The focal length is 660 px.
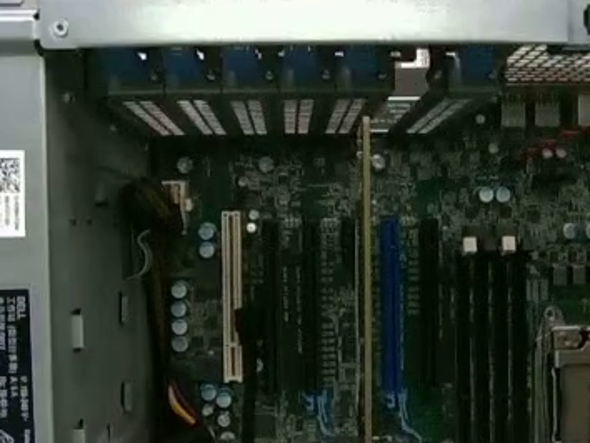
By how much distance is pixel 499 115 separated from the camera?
0.334 metres

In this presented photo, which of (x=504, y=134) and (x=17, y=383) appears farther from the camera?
(x=504, y=134)

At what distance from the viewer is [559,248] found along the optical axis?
1.134 ft

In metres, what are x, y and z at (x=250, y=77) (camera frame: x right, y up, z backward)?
(-0.015, 0.051, -0.235)

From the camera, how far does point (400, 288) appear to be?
34.2cm

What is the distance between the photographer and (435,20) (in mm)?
197

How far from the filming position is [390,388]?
1.096 feet

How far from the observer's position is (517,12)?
19.7 centimetres

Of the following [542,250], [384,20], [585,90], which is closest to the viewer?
[384,20]

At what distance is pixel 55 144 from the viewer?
0.209m

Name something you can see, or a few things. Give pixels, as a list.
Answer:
- ram [367, 295]

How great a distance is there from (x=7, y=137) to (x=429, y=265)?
21.6 cm

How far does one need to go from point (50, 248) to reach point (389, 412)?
0.672 feet

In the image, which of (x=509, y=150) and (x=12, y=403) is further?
(x=509, y=150)

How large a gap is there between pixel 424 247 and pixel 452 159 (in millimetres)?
50

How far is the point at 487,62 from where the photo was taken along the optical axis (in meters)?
0.229

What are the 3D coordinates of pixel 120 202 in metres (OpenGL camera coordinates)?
(-0.074, 0.008, -0.285)

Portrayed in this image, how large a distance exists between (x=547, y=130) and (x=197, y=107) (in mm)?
188
